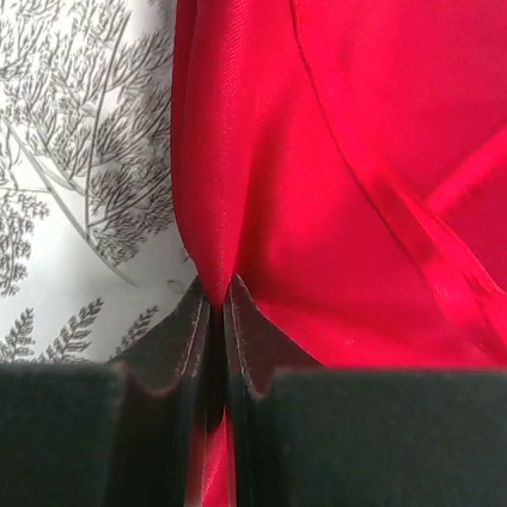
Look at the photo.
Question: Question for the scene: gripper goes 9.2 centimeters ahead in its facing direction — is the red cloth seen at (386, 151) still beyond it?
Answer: no

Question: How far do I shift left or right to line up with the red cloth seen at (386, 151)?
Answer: From here, 2.2 inches right.

